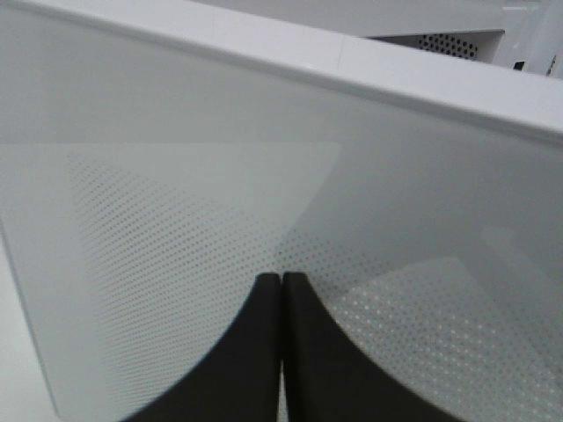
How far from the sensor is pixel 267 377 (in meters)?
0.072

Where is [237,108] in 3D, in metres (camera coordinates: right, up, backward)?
(-0.010, 0.020, -0.105)

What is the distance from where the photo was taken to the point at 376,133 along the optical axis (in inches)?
3.70

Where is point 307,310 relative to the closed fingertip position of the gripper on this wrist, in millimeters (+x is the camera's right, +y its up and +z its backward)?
(6, 6, 26)

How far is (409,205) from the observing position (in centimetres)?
9.8

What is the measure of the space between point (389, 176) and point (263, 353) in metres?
0.047

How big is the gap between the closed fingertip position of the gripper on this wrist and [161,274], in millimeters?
48

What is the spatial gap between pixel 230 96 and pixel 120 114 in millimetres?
37

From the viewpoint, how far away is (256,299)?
0.100 metres

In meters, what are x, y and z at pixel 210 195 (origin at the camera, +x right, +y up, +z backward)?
(-0.019, -0.001, -0.121)

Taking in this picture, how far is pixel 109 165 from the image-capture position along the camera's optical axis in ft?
0.437

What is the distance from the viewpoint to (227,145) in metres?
0.111

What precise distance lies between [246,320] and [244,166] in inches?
1.56

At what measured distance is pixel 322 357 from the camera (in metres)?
0.077

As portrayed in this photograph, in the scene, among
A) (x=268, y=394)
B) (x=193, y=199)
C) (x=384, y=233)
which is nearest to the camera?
(x=268, y=394)

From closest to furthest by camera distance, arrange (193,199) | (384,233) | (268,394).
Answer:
(268,394) < (384,233) < (193,199)

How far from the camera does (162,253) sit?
142 mm

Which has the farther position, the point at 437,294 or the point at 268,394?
the point at 437,294

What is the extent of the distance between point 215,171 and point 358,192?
0.129 ft

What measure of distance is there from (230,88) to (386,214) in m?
0.047

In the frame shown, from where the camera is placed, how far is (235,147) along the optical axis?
11.1 centimetres

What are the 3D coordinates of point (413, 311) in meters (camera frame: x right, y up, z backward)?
(0.034, -0.030, -0.111)

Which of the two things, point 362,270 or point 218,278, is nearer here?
point 362,270

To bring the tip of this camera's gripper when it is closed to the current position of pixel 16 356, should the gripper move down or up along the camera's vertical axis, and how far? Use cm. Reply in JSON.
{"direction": "down", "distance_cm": 8.7}

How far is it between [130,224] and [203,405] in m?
0.090

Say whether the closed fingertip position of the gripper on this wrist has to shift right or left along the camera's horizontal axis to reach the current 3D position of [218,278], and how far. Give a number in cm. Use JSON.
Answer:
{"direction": "left", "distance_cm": 1.9}

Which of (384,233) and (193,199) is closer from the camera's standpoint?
(384,233)
